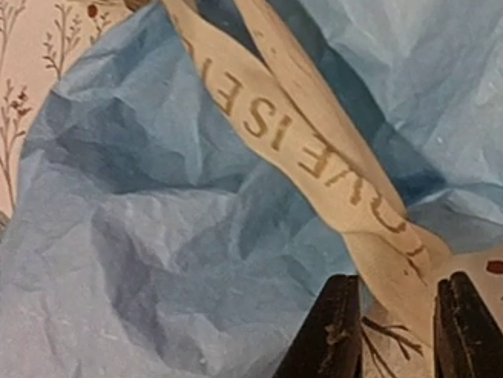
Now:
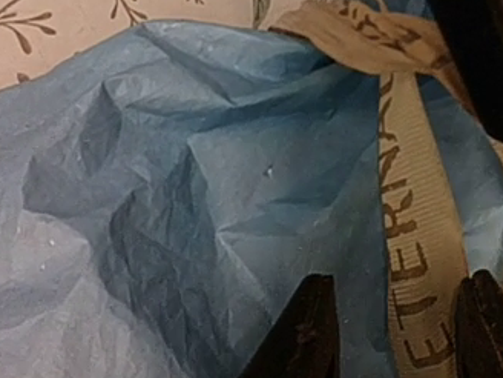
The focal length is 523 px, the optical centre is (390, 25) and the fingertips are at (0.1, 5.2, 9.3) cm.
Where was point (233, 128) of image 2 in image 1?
[134, 72]
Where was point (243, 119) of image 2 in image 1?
[135, 62]
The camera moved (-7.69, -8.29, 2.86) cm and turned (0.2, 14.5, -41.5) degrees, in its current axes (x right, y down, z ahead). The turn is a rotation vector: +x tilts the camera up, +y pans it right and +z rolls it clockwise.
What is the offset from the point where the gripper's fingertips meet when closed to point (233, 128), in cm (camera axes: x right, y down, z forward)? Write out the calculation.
In image 1: (134, 72)
Lens distortion: too large to triangulate
Estimated depth ~ 10.8 cm
Right of the camera ~ -3.4 cm
Down from the camera ~ 2.2 cm
From the fingertips = (right, down, depth) - fingertips = (-3.4, 2.2, 10.8) - (0.1, 5.2, 9.3) = (-3.5, -3.0, 1.5) cm
Would closing now pinch that exact spot? no
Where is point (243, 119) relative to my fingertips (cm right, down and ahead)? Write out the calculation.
In image 1: (135, 62)
Lens distortion: too large to triangulate
Estimated depth ~ 10.9 cm
Right of the camera = (x - centre x) * depth / focal length = (243 - 390) * 10.9 / 523 = -3.1 cm
Down from the camera = (y - centre y) * depth / focal length = (119 - 25) * 10.9 / 523 = 2.0 cm
From the fingertips = (right, down, depth) - fingertips = (-3.1, 2.0, 10.9) - (0.1, 5.2, 9.3) = (-3.2, -3.2, 1.6) cm
Would closing now pinch that exact spot? no
